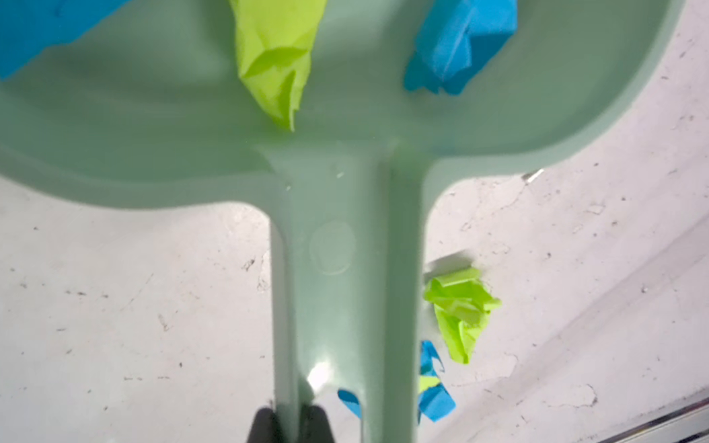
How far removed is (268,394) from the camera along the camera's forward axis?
0.646ft

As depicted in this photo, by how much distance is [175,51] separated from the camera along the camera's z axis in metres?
0.089

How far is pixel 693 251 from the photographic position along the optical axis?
0.222 m

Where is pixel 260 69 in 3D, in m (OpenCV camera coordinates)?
(-0.018, -0.027, 0.082)

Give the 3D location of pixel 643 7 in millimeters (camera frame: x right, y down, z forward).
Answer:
(56, -40, 96)

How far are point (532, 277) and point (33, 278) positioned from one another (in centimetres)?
19.0

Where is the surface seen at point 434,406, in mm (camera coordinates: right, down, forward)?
(30, 68, 194)

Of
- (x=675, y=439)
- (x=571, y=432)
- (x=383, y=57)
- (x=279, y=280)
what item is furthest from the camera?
(x=675, y=439)

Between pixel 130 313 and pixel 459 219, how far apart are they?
12.6cm

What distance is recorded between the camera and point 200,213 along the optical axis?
146mm

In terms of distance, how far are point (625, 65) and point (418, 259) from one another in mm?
56

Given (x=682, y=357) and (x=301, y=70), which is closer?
(x=301, y=70)

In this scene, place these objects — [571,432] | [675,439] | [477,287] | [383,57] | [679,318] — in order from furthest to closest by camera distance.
[675,439]
[571,432]
[679,318]
[477,287]
[383,57]

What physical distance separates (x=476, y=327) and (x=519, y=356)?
0.054 metres

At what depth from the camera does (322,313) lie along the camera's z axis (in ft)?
0.297

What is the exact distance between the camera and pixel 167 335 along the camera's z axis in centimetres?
16.7

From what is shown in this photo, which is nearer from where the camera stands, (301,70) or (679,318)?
(301,70)

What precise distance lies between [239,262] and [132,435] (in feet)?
0.299

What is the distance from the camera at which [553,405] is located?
0.827 feet

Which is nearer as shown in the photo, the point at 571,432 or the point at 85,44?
the point at 85,44

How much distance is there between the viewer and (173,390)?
181 millimetres

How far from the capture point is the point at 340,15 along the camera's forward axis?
9.9 centimetres

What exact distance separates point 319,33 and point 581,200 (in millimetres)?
135
